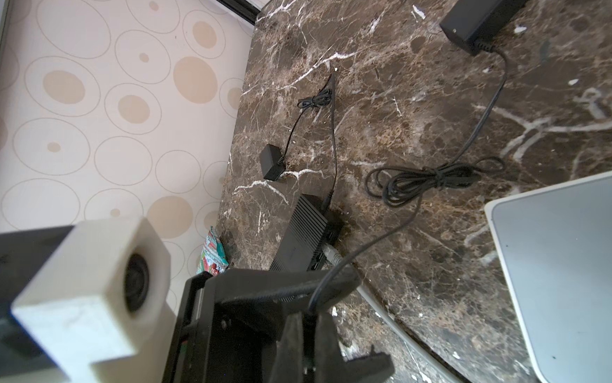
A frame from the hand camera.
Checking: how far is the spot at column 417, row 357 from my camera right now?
It's 199mm away.
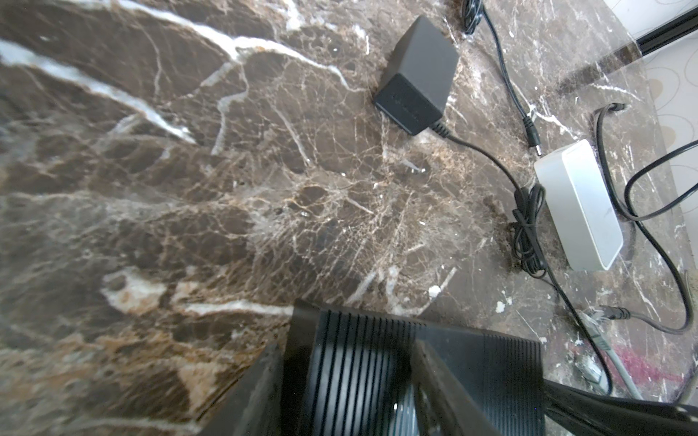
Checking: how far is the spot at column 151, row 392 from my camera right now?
It's 80mm away.
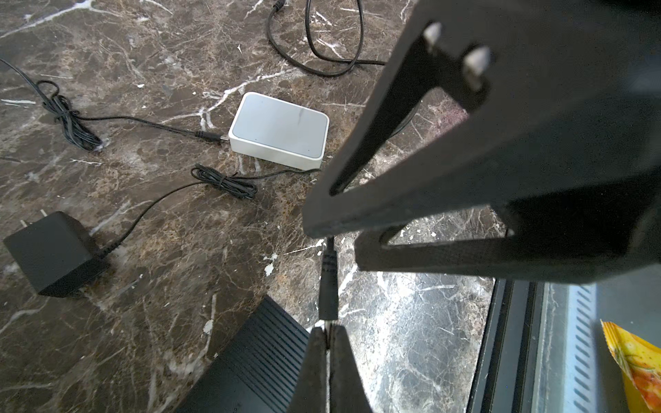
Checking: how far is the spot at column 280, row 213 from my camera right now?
It's 245mm away.
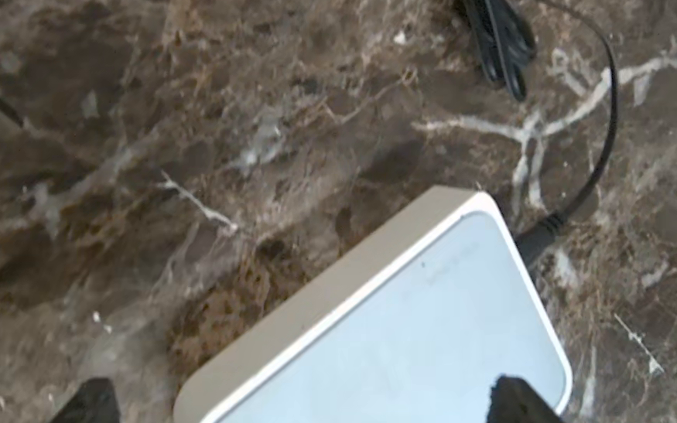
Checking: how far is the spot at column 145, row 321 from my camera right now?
It's 141mm away.
